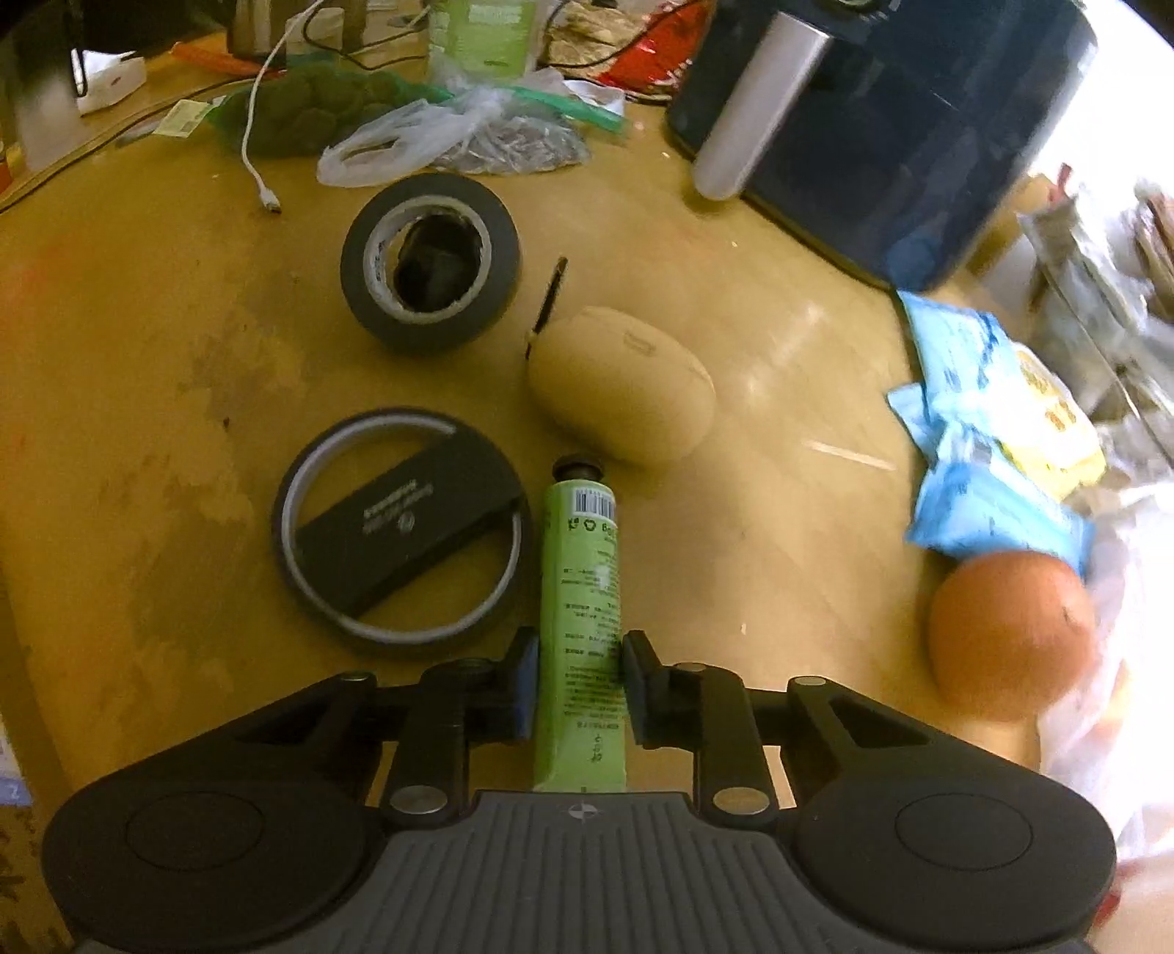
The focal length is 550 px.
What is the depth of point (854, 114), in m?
0.237
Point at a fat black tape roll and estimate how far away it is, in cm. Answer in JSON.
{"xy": [430, 253], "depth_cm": 20.1}
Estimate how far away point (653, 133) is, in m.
0.377
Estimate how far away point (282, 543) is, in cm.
16.0
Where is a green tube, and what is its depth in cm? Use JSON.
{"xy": [580, 690], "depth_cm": 13.1}
